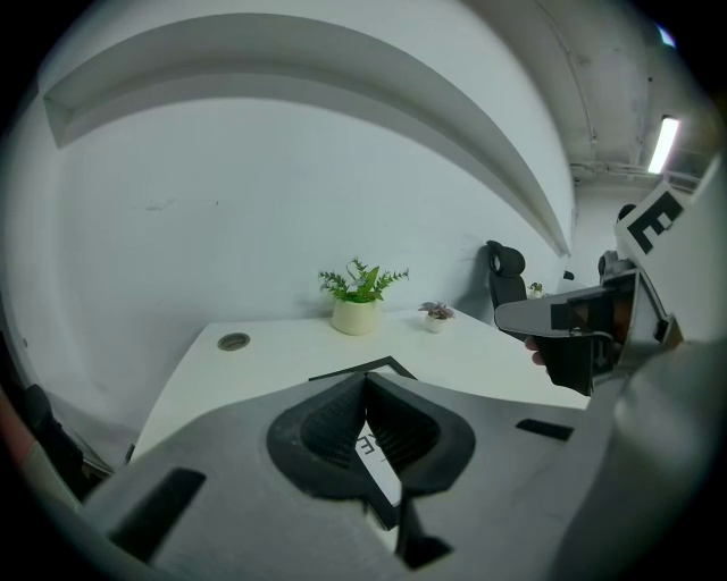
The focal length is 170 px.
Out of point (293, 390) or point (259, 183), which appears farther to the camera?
point (259, 183)

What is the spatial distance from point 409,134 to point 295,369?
2.313 ft

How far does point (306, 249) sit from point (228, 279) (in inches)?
8.05

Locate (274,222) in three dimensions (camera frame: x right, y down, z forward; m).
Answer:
(-0.210, -0.157, 0.362)

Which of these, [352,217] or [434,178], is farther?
[434,178]

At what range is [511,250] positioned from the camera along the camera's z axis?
2.297ft

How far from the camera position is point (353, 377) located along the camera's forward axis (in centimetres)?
9.9

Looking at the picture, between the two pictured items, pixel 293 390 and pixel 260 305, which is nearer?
pixel 293 390

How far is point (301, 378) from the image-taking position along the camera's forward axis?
24.6 centimetres

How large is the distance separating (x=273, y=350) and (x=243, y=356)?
0.187 feet

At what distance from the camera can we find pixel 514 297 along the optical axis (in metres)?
0.652

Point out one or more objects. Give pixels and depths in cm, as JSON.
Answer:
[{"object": "cream pot", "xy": [354, 318], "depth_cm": 38.5}]

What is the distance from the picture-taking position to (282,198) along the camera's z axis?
353mm

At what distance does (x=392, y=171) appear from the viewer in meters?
0.446

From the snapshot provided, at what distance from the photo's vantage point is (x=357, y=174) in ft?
1.340

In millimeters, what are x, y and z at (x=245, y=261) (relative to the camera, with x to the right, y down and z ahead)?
(-278, -66, 357)

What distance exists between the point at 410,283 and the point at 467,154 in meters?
0.614

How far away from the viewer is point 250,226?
34.1 centimetres
